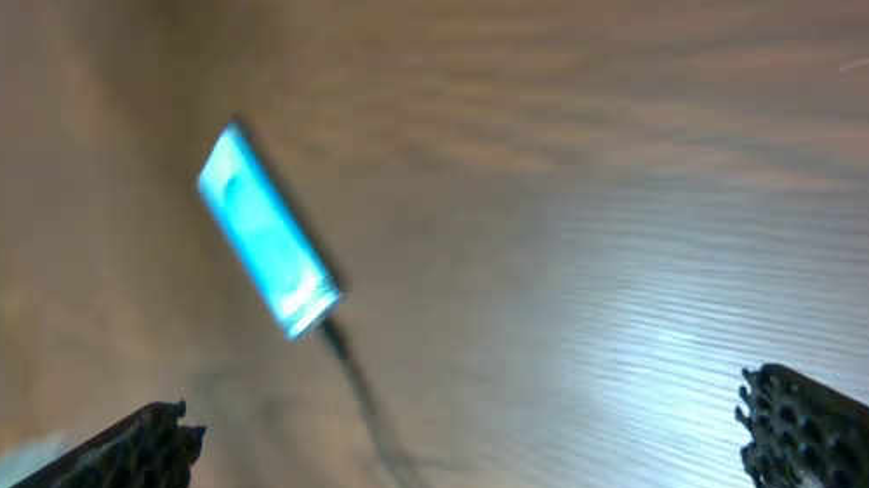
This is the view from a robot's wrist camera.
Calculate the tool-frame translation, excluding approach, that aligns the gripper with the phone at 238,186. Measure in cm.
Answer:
left by 14.5; down by 6.7
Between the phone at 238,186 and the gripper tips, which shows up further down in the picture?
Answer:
the gripper tips
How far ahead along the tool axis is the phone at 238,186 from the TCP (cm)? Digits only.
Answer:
29.4
